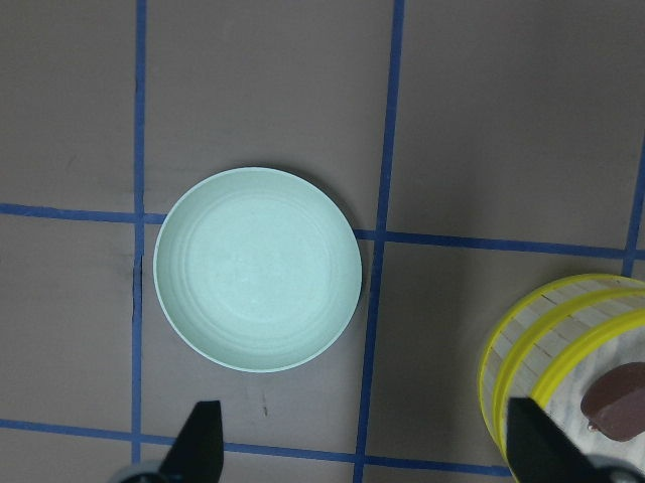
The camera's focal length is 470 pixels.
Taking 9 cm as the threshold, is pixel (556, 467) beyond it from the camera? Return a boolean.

true

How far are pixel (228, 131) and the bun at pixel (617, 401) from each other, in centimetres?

41.1 cm

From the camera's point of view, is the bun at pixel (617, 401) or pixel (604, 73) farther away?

pixel (604, 73)

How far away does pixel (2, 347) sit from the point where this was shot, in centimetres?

50.1 cm

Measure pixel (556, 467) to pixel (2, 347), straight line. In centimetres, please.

56.4 cm

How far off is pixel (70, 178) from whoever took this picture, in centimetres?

47.2 cm

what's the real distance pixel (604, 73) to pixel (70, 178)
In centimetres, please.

52.9 cm

